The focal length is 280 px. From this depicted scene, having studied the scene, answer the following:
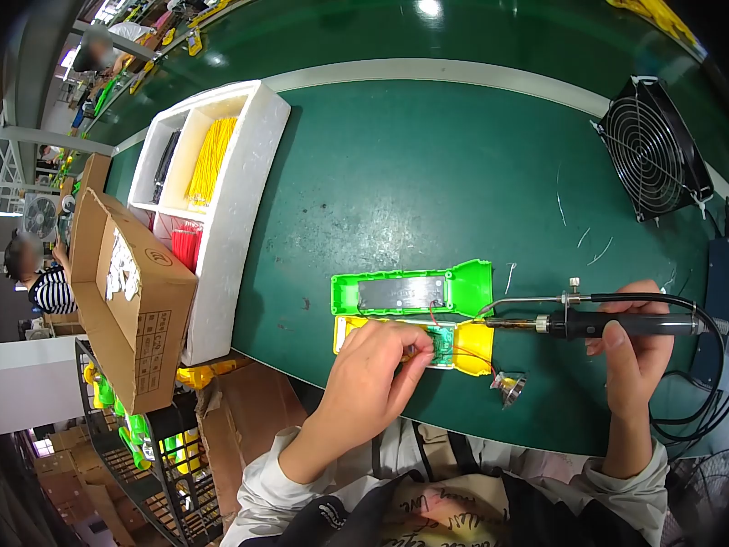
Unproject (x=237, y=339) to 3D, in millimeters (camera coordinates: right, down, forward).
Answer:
(-182, 93, 363)

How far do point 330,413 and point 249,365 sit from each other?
0.350m

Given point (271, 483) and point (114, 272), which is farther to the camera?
point (114, 272)

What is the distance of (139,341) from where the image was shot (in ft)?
0.729

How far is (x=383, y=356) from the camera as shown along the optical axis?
0.196 metres

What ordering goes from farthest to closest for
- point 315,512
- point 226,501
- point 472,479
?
point 226,501
point 472,479
point 315,512

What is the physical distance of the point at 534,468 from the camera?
10.78 inches

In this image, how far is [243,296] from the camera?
360 mm

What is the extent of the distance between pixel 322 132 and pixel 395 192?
13.2 centimetres

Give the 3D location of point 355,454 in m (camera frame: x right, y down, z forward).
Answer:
(-0.011, 0.301, 0.395)

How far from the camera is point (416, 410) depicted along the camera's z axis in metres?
0.276

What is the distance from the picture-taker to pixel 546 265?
236mm

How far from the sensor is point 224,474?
0.343 meters

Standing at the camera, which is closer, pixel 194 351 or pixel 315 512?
pixel 315 512

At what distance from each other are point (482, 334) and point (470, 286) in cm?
4.9

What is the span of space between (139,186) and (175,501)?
579mm

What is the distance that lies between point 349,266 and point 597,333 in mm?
248

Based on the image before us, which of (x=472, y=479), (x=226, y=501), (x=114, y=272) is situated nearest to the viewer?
(x=472, y=479)

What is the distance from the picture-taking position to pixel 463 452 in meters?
0.312

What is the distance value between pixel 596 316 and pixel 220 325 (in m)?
0.403

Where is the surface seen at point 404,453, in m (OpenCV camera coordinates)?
(0.062, 0.265, 0.350)

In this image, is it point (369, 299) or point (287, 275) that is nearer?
point (369, 299)

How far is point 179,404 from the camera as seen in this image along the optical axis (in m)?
0.355
